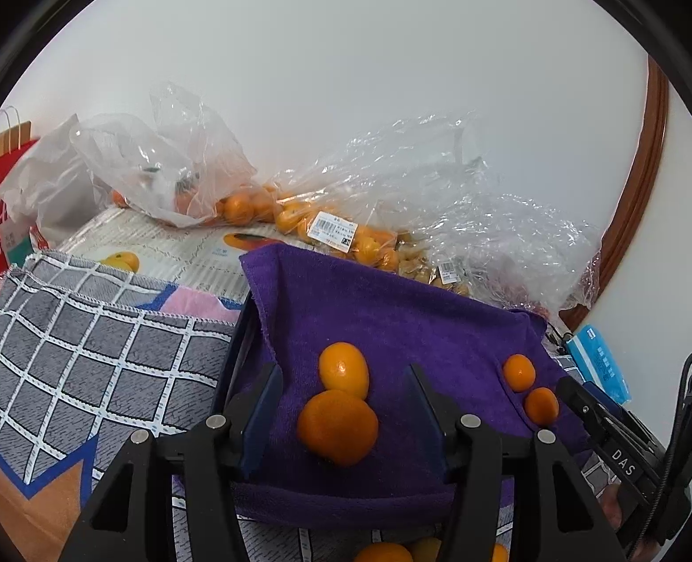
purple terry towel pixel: (392, 311)
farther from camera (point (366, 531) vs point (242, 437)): point (366, 531)
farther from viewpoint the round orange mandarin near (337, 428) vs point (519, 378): point (519, 378)
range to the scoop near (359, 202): can't see any scoop
